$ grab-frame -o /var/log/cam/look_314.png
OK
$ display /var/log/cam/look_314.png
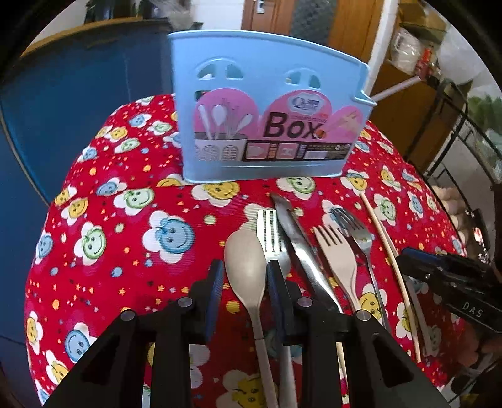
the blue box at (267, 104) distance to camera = 12.6 centimetres.
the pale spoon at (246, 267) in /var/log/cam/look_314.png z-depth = 11.8 centimetres.
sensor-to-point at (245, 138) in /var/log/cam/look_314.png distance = 15.2 centimetres.
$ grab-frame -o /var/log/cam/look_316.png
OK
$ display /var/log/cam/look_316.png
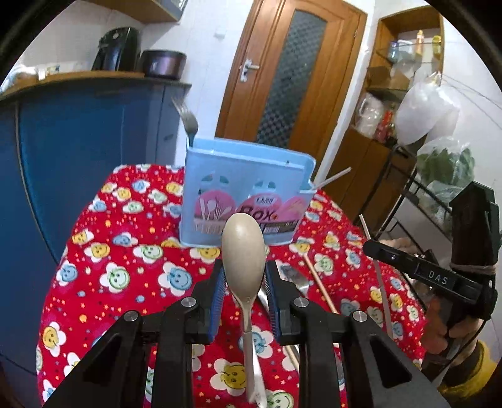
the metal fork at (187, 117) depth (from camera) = 21.3 centimetres.
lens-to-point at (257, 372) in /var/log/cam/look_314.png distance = 9.0 centimetres.
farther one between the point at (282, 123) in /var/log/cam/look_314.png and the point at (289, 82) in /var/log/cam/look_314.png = The point at (282, 123) in /var/log/cam/look_314.png.
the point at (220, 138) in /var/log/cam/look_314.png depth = 14.8 centimetres.
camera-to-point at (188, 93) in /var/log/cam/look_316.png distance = 117.7 centimetres.
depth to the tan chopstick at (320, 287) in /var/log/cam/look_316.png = 24.5 centimetres.
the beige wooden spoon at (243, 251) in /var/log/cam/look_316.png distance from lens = 10.3 centimetres.
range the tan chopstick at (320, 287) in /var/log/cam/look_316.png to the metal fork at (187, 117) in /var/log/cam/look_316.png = 28.8 centimetres.
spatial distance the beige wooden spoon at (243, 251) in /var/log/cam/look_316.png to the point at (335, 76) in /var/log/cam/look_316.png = 157.3 centimetres.
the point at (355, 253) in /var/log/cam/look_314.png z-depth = 14.2 centimetres.
